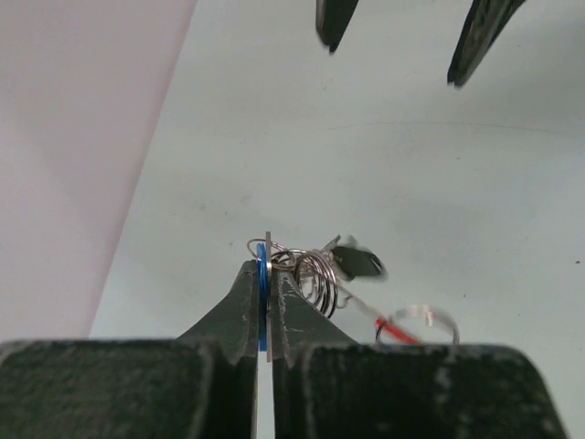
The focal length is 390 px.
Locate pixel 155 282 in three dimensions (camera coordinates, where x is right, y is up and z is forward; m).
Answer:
(-0.218, -0.100, 0.615)

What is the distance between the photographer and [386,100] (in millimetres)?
447

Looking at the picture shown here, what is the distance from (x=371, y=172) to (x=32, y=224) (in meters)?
0.520

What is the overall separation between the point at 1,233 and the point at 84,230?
0.403ft

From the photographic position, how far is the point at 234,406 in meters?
0.052

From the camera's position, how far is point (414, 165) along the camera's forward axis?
41.2cm

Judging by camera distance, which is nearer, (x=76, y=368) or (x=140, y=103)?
(x=76, y=368)

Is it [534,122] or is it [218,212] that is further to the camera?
[218,212]

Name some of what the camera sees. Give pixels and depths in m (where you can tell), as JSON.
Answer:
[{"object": "blue tag", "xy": [263, 294], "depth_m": 0.111}, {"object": "keys", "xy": [357, 263]}]

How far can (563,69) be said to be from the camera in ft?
1.157

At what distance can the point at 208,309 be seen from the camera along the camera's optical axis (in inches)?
21.09

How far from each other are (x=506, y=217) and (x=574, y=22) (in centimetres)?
18.1

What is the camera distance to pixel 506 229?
0.351m

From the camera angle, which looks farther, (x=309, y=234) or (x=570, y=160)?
(x=309, y=234)

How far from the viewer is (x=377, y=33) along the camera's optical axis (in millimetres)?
474

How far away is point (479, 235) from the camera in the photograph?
36.2cm

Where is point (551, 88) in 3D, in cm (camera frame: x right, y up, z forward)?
(22.7, 11.5, 35.5)

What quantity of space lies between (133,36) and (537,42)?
589 mm
